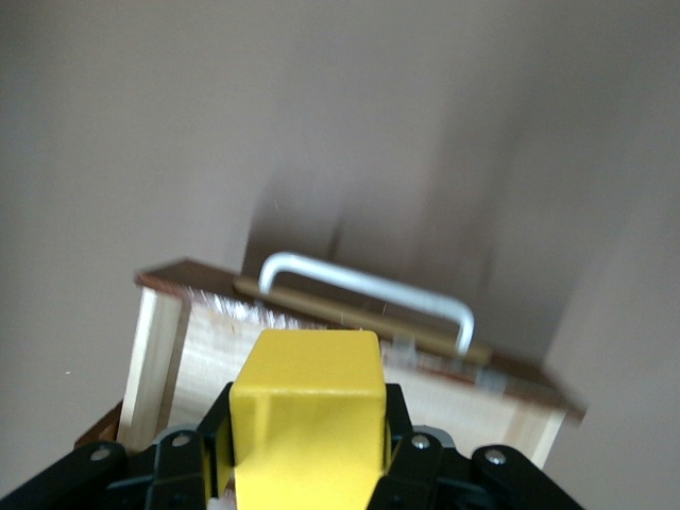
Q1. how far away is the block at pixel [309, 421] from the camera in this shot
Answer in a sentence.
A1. The camera sees the block at pixel [309, 421] at a depth of 13.3 centimetres.

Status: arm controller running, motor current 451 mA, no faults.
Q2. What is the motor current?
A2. 451 mA

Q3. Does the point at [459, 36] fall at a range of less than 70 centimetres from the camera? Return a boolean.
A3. True

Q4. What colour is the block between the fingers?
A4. Yellow

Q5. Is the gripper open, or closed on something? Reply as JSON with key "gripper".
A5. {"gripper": "closed on something"}

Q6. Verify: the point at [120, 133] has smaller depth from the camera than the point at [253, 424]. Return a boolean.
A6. False

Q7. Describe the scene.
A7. A gripper with black fingers has a yellow block between them. Behind it is a wooden, box-like object with dark brown edges and a silver handle, against a plain grey background.

